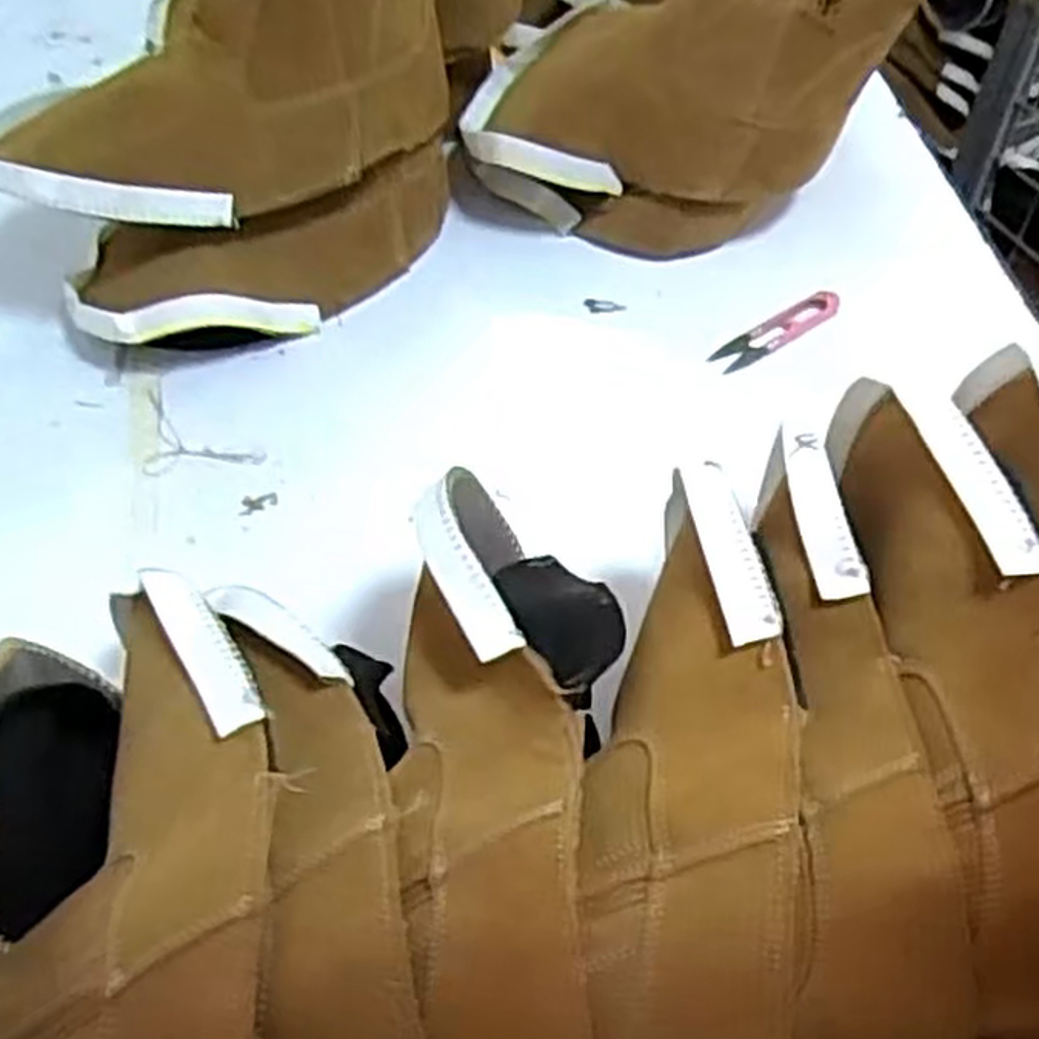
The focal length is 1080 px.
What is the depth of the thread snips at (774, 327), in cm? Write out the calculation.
Edges: (710, 364), (836, 293)
True size ≈ 9.4 cm
Size in the image = √((836 − 710)² + (364 − 293)²) = 145 px
Depth = focal length × true size / size in the image = 1080 × 9.4 / 145 = 70.0 cm
